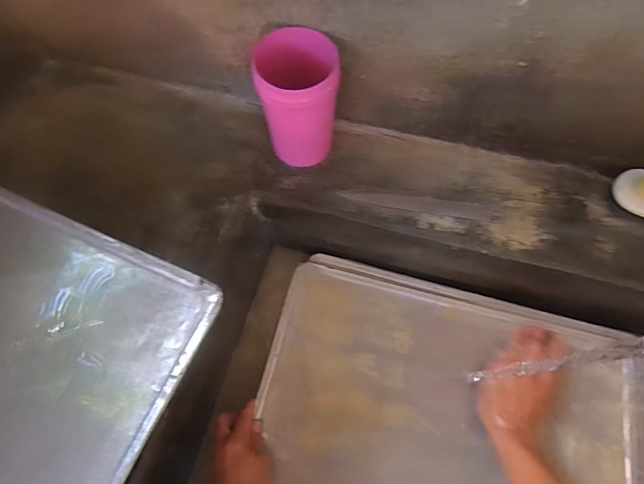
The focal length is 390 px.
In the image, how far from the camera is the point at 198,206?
49.6 cm

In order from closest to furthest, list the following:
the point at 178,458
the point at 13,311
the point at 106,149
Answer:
the point at 13,311
the point at 178,458
the point at 106,149

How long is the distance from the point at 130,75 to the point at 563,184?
0.610 meters

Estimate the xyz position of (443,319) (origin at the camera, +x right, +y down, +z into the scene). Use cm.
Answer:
(16.2, 10.3, 52.6)

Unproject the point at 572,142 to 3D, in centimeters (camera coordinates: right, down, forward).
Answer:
(28.8, -11.4, 45.2)

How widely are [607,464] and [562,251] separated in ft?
0.850

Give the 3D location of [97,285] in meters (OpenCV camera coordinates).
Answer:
(-0.217, 0.042, 0.381)

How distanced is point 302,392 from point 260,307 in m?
0.150

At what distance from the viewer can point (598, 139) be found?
43.8 centimetres

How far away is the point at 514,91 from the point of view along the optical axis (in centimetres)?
42.2

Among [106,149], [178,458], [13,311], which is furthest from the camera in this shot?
[106,149]

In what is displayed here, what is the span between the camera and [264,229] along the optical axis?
55.9cm

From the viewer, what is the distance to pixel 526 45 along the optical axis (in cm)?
37.0

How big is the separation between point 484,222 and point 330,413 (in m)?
0.302

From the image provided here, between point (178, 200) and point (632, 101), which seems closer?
point (632, 101)

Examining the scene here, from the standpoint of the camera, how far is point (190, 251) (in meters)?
0.476

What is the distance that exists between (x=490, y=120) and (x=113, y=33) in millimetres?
495

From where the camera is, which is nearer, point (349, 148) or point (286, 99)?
point (286, 99)

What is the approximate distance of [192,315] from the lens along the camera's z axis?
0.371m

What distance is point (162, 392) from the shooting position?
0.341m

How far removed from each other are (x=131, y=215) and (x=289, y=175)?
20.5cm

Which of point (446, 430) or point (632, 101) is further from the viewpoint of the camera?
point (446, 430)

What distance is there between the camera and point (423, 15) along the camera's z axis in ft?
1.228
